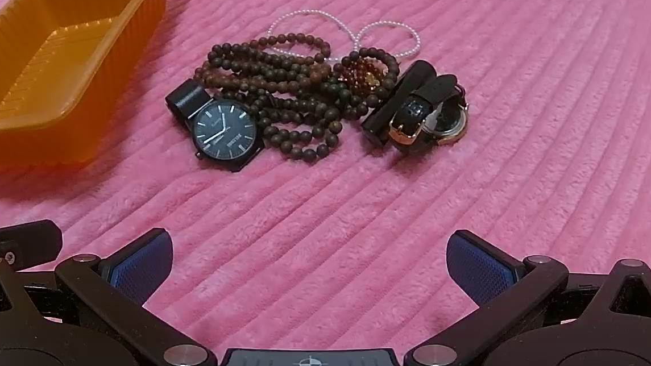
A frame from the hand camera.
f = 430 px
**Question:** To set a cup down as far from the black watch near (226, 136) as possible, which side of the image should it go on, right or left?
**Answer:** right

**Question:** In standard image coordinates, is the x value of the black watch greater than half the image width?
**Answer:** no

